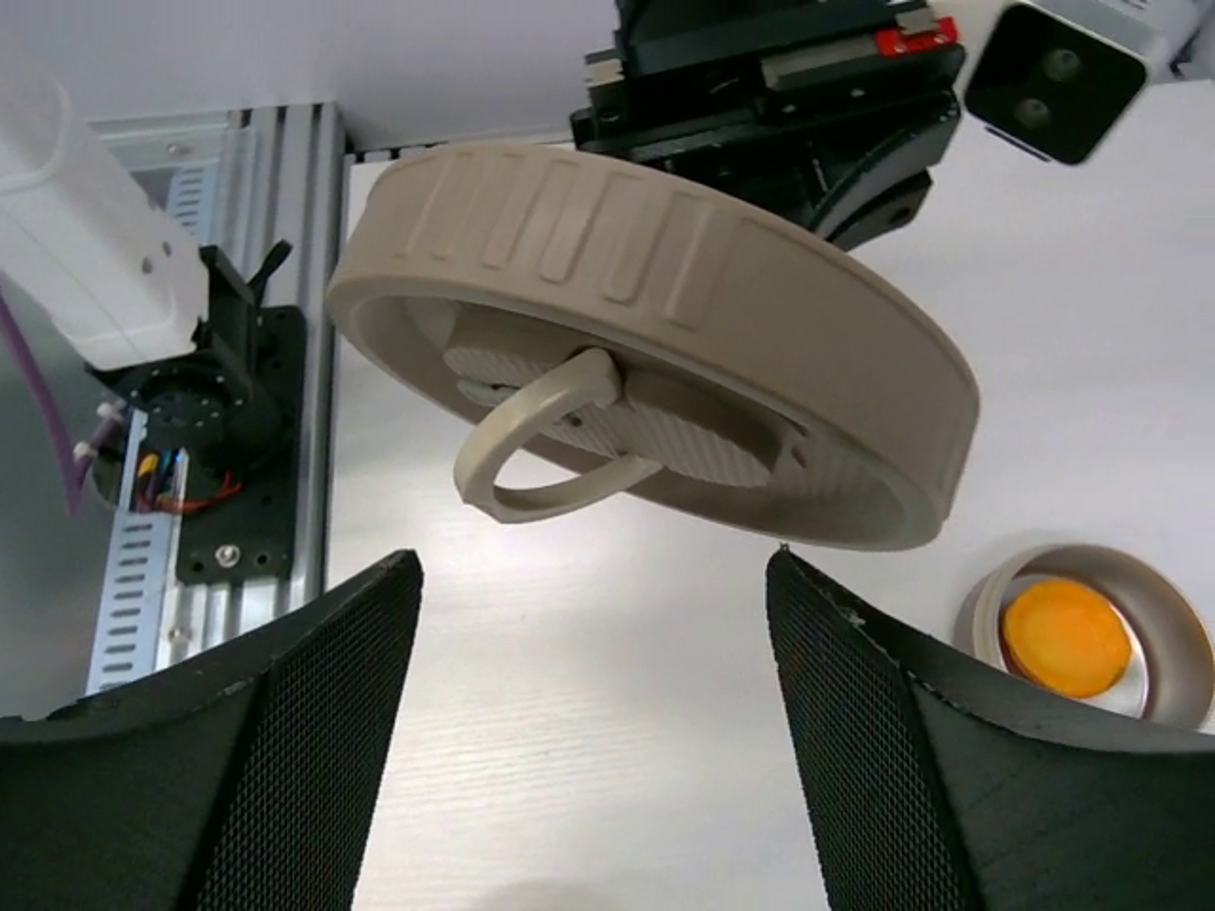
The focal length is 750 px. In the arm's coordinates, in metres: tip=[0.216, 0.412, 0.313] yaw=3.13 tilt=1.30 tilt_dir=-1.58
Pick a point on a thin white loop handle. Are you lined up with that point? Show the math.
Thin white loop handle: at (583, 380)
Spot straight below the gripper: (600, 714)
Gap right in the picture ≈ 0.001 m
Gap up in the picture ≈ 0.016 m
Picture right, in the arm's axes = (cos(yaw), sin(yaw)) = (cos(3.13), sin(3.13)) = (-1.000, 0.012)
Picture up, in the arm's axes = (-sin(yaw), cos(yaw)) = (-0.012, -1.000)
Move = gap right · picture right + gap up · picture up = 0.001 · (-1.000, 0.012) + 0.016 · (-0.012, -1.000) = (-0.001, -0.016) m
New position = tip + move = (0.216, 0.412) + (-0.001, -0.016) = (0.215, 0.396) m
Distance to move = √((-0.001)² + (-0.016)²) = 0.016 m
Lined up (within 0.02 m)? 0.016 < 0.02, so yes
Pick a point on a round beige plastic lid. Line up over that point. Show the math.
Round beige plastic lid: at (652, 333)
Spot straight below the gripper: (600, 714)
Gap right in the picture ≈ 0.010 m
Gap up in the picture ≈ 0.007 m
Picture right, in the arm's axes = (cos(yaw), sin(yaw)) = (cos(3.13), sin(3.13)) = (-1.000, 0.012)
Picture up, in the arm's axes = (-sin(yaw), cos(yaw)) = (-0.012, -1.000)
Move = gap right · picture right + gap up · picture up = 0.010 · (-1.000, 0.012) + 0.007 · (-0.012, -1.000) = (-0.010, -0.007) m
New position = tip + move = (0.216, 0.412) + (-0.010, -0.007) = (0.206, 0.405) m
Distance to move = √((-0.010)² + (-0.007)²) = 0.012 m
Lined up already (within 0.02 m)? 0.012 < 0.02, so yes
